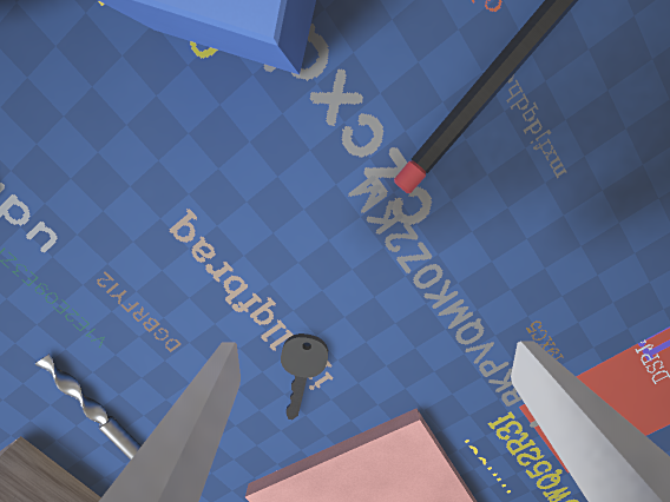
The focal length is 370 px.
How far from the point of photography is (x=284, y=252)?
0.149 meters

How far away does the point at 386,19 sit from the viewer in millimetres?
123

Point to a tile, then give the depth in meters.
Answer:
(374, 493), 0.180 meters

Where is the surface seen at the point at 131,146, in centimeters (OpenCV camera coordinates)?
(-7.5, -3.8, 13.6)

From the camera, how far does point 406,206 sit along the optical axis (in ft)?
0.466

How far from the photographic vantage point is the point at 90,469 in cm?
18.7

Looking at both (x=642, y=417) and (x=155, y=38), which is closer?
(x=155, y=38)

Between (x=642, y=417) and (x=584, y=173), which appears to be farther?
(x=642, y=417)

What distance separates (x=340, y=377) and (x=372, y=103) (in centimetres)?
11.7

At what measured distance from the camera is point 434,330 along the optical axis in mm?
159

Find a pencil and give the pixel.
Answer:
(492, 80)

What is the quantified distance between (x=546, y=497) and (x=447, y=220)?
165mm

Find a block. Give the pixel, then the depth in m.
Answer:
[21, 500], 0.166 m

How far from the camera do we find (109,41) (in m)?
0.126

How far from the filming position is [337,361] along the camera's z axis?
16.5 centimetres

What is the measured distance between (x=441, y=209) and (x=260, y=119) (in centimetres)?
7.5

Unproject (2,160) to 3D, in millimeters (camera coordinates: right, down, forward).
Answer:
(-124, -34, 138)

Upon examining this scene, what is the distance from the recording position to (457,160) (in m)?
0.137

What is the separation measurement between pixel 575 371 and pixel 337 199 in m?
0.133

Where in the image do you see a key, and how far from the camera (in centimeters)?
(302, 365), 16.2 centimeters

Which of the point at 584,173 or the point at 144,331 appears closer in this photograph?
the point at 584,173
